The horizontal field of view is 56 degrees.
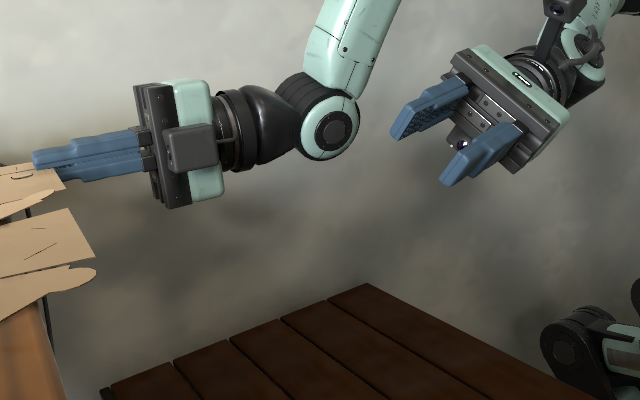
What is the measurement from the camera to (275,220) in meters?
0.803

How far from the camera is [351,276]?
888 millimetres

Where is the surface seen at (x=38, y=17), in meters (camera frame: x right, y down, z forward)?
(-0.289, -0.187, 0.613)

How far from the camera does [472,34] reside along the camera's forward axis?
0.912 m

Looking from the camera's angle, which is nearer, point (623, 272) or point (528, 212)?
point (528, 212)

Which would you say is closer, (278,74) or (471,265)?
(278,74)

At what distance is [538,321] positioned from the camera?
1.139 m

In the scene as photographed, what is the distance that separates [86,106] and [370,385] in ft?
1.424

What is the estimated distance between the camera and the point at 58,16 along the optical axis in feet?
2.042

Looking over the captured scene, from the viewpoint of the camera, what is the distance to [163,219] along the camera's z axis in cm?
72.4

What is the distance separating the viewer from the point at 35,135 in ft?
2.081

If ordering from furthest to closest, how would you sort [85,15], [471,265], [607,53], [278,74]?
[607,53], [471,265], [278,74], [85,15]

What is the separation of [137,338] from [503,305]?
2.140 feet

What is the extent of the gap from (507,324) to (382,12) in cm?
77.1

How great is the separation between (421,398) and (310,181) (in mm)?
330

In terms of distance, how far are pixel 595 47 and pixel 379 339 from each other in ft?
1.326

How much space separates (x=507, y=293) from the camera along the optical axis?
1076mm

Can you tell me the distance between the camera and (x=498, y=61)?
47.9 centimetres

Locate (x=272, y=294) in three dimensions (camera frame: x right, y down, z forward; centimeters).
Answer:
(-6.6, 13.0, 82.4)

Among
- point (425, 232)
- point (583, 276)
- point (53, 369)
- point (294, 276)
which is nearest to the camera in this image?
point (53, 369)

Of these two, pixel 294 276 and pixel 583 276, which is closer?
pixel 294 276

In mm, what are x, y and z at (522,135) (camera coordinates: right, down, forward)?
(149, -48, 440)

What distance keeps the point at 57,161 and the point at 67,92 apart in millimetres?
242
